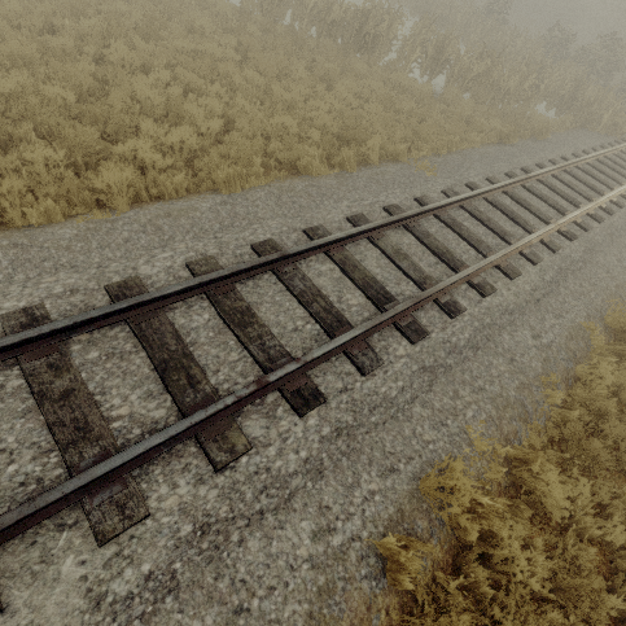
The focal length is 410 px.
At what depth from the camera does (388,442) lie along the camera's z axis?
15.9ft

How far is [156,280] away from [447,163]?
8.58 metres

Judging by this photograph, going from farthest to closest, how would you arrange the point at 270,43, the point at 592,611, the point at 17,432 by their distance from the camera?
the point at 270,43
the point at 592,611
the point at 17,432

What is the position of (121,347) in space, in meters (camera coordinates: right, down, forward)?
(-2.03, 0.36, 4.38)

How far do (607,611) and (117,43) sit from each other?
13.0 meters

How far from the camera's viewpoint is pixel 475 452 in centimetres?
522

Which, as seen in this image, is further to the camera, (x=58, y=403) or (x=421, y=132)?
(x=421, y=132)

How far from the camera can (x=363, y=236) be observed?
22.8ft

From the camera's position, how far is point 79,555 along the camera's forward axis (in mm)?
3200

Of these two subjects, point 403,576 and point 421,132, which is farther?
point 421,132

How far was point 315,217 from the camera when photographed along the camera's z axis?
706 centimetres

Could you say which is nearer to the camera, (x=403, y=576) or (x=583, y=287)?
(x=403, y=576)

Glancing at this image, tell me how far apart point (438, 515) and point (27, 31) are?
12.1m

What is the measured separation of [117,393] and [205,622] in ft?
6.79

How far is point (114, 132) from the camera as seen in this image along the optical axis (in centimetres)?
762

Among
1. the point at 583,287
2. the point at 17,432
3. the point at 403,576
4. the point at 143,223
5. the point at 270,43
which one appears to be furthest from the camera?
the point at 270,43

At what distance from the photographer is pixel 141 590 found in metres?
3.25

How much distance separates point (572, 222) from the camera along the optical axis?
33.7 feet

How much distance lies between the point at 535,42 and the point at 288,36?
17.6 m

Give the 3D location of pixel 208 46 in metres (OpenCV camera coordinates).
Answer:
(-2.84, -7.24, 10.78)

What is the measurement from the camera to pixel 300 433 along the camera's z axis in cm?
440

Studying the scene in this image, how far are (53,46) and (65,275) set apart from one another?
726 cm

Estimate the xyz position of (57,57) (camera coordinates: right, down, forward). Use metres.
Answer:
(-5.46, -5.48, 8.48)
